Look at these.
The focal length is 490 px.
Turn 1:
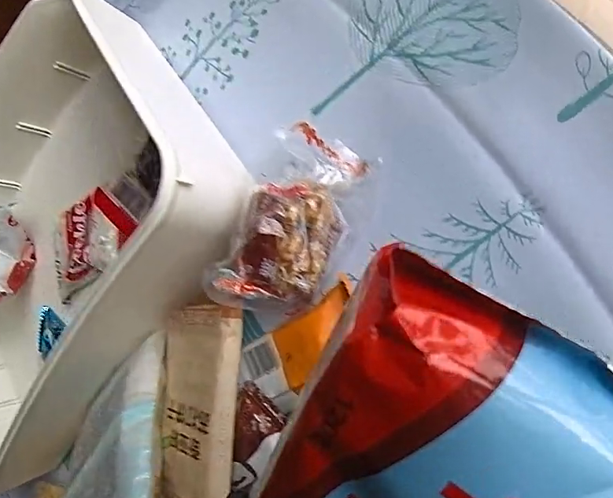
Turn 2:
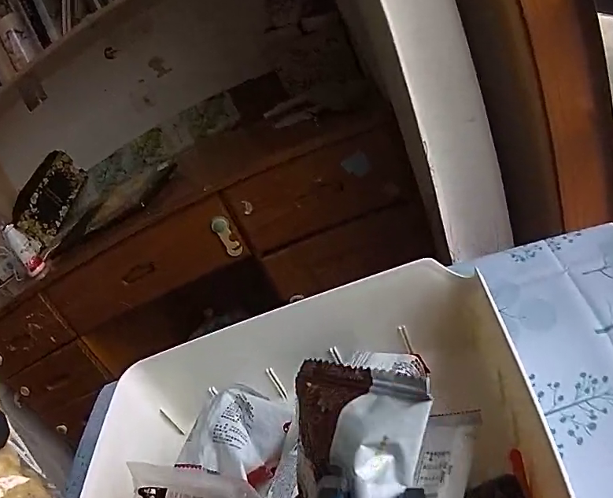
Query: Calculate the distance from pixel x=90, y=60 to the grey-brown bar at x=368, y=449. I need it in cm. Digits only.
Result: 147.5
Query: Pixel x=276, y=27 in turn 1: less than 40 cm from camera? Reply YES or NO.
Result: YES
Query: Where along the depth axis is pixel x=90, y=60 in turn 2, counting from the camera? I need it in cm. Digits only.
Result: 126.5
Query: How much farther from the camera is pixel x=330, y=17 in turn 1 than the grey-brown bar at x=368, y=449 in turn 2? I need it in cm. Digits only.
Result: 13.7
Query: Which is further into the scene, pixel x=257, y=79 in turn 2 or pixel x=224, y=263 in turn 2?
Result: pixel x=257, y=79 in turn 2
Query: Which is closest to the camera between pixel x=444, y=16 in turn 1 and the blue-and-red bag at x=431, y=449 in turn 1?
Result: blue-and-red bag at x=431, y=449 in turn 1
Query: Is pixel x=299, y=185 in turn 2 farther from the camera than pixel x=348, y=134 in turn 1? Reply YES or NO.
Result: YES
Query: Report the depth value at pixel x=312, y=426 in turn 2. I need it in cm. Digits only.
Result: 12.9
